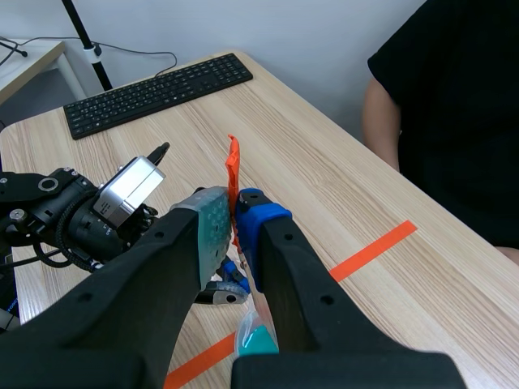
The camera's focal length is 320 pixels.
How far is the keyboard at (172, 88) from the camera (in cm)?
72.0
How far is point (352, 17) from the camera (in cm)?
76.0
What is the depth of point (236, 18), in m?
0.799
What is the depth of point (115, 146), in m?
0.631
